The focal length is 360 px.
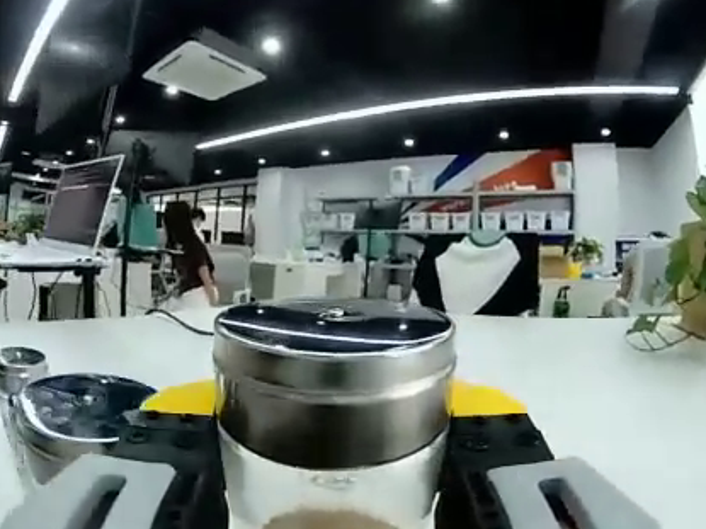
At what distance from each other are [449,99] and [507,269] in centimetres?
308.8

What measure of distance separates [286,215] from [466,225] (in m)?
2.805

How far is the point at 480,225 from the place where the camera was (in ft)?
15.412

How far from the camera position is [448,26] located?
2611mm

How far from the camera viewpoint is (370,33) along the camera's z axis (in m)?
2.813

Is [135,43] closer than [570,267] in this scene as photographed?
Yes

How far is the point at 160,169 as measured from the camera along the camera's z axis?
1811 millimetres

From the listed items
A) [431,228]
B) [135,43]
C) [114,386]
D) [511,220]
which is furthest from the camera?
[431,228]

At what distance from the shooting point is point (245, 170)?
558.6cm

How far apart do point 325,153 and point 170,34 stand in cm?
335.4

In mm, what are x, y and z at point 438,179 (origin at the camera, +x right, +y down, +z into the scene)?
(1322, -1288, 5333)

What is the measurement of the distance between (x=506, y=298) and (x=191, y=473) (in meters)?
1.060

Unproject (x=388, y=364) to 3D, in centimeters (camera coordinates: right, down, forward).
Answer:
(0.7, 1.9, 6.6)

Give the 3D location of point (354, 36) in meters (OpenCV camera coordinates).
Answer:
(0.041, -2.112, 2.870)

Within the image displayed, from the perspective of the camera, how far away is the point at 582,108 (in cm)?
379.3

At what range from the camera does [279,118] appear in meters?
4.693

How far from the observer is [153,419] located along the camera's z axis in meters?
0.074

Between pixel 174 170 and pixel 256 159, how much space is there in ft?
12.933

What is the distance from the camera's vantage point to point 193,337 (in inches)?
23.64

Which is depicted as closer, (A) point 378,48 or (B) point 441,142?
(A) point 378,48

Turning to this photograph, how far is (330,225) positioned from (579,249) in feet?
12.737

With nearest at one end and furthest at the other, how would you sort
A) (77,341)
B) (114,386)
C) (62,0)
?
(114,386) → (77,341) → (62,0)

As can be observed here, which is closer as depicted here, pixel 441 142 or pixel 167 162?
pixel 167 162
